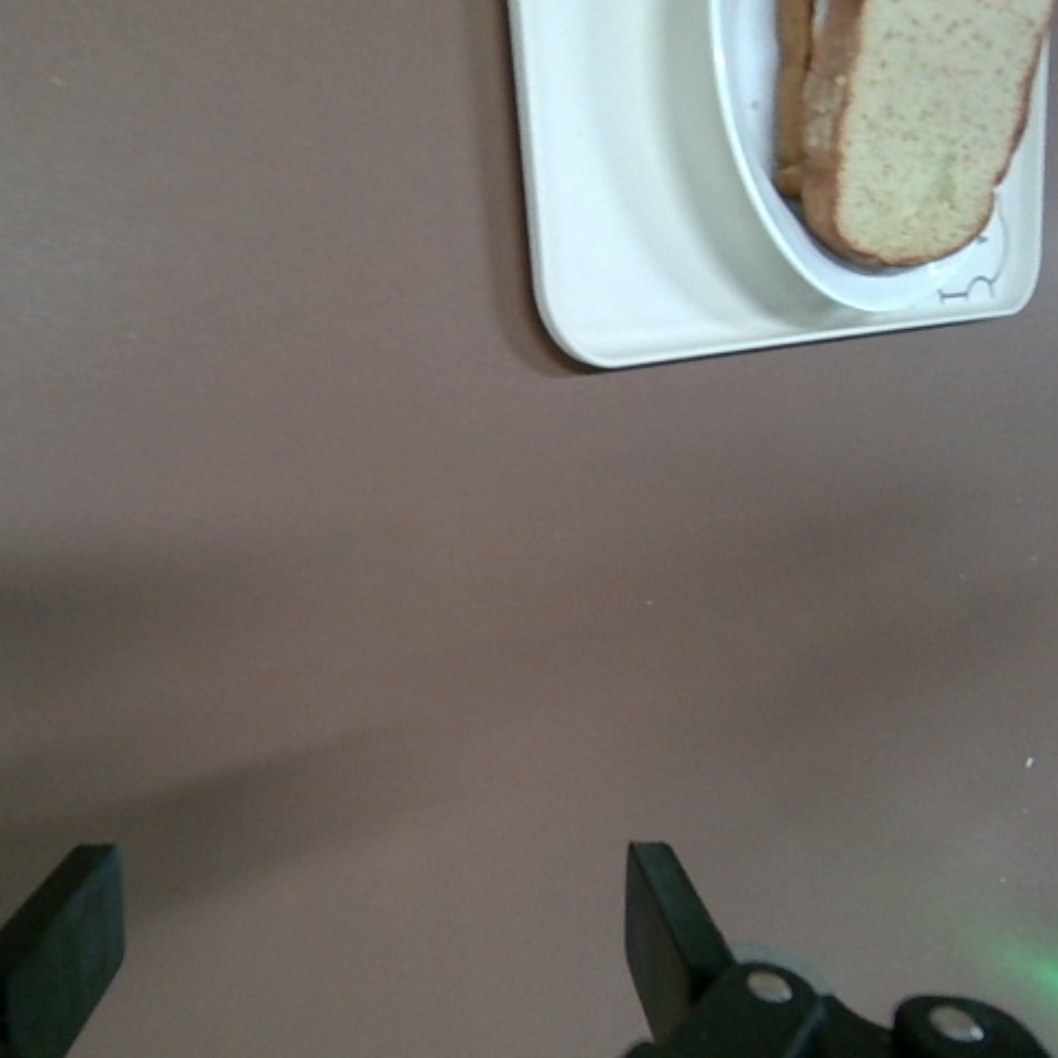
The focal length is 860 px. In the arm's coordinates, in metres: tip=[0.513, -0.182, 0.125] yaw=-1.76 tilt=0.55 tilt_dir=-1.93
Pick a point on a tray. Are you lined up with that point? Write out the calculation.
Tray: pixel (655, 265)
Where the gripper would land: (191, 678)
Gap right in the image ~ 0.203 m
Gap up in the image ~ 0.139 m
Image right, in the arm's axes = (cos(yaw), sin(yaw)) = (cos(-1.76), sin(-1.76)) = (-0.188, -0.982)
Image up, in the arm's axes = (-sin(yaw), cos(yaw)) = (0.982, -0.188)
Move = gap right * image right + gap up * image up = 0.203 * (-0.188, -0.982) + 0.139 * (0.982, -0.188) = (0.098, -0.225) m
Target = tip + move = (0.513, -0.182) + (0.098, -0.225) = (0.611, -0.407) m
Distance to move = sqrt(0.098**2 + (-0.225)**2) = 0.245 m
Lined up (within 0.02 m)? 0.245 >= 0.02, so no
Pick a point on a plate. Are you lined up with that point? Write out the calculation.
Plate: pixel (880, 287)
Where the gripper would land: (191, 678)
Gap right in the image ~ 0.331 m
Gap up in the image ~ 0.134 m
Image right, in the arm's axes = (cos(yaw), sin(yaw)) = (cos(-1.76), sin(-1.76)) = (-0.188, -0.982)
Image up, in the arm's axes = (-sin(yaw), cos(yaw)) = (0.982, -0.188)
Move = gap right * image right + gap up * image up = 0.331 * (-0.188, -0.982) + 0.134 * (0.982, -0.188) = (0.069, -0.350) m
Target = tip + move = (0.513, -0.182) + (0.069, -0.350) = (0.582, -0.532) m
Distance to move = sqrt(0.069**2 + (-0.350)**2) = 0.357 m
Lined up (within 0.02 m)? 0.357 >= 0.02, so no
